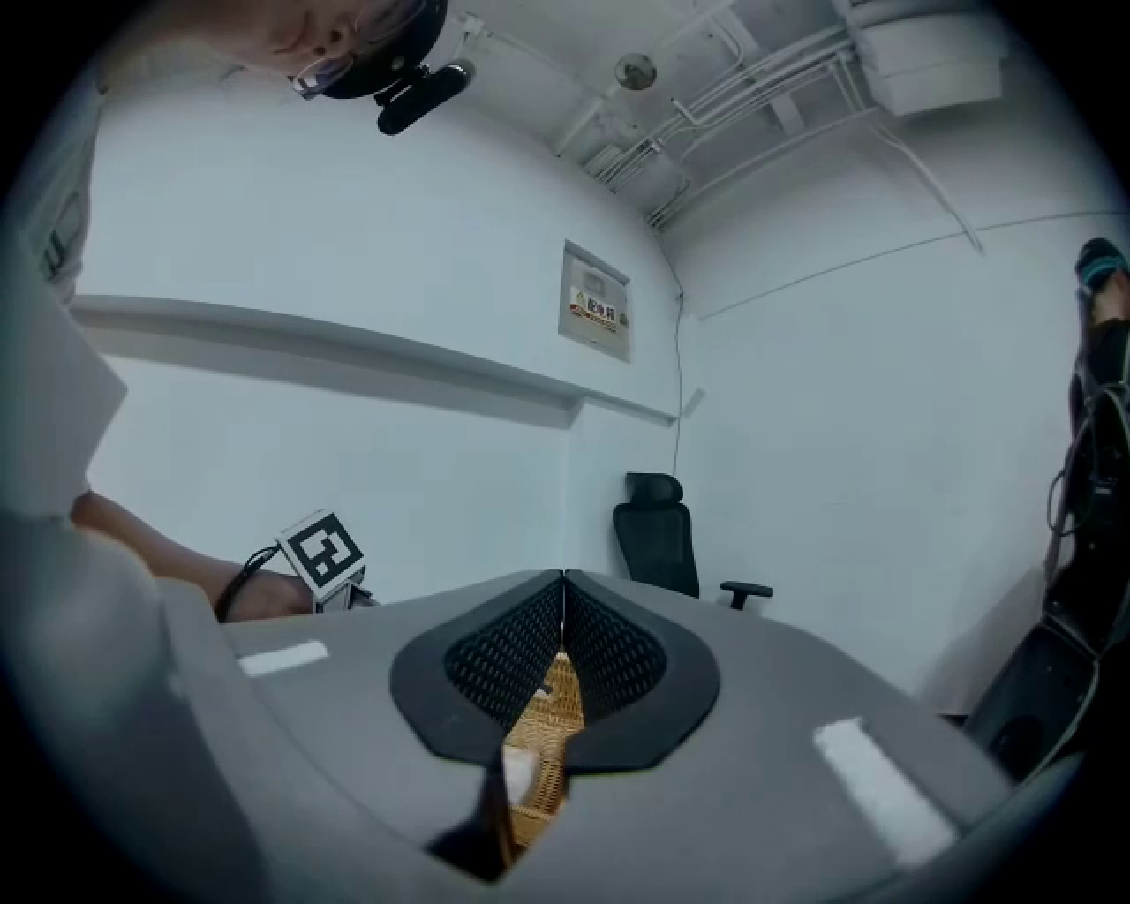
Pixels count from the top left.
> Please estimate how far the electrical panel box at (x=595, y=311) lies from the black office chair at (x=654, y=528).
41.2 in
